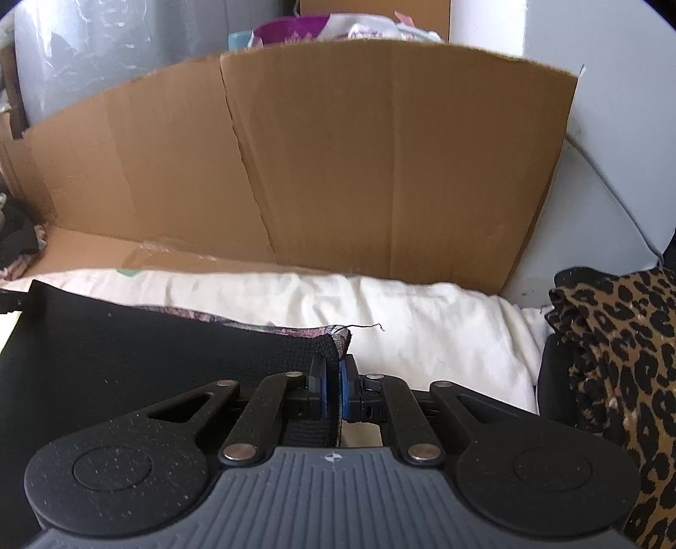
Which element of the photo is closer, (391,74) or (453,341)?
(391,74)

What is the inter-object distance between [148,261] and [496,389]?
373 millimetres

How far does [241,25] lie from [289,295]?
0.348m

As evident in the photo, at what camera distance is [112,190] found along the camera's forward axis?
30.6 centimetres

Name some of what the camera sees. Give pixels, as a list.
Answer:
- black garment [148,359]

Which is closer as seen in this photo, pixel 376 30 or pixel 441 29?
pixel 376 30

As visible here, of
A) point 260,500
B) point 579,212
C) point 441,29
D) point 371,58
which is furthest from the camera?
point 441,29

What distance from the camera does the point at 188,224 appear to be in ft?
1.000

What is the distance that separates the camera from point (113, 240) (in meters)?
0.363

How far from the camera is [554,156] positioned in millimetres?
153

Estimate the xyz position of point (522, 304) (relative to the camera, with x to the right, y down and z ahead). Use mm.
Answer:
(197, 22, 282)

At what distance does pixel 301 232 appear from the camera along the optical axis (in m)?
0.275

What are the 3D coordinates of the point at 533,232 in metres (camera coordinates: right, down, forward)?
(0.167, -0.044, 0.219)

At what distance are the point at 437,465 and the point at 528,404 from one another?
167 millimetres

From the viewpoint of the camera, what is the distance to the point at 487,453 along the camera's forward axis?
0.052m

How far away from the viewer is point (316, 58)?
6.00 inches

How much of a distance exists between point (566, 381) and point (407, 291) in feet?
0.461

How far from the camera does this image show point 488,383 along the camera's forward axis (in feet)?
0.609
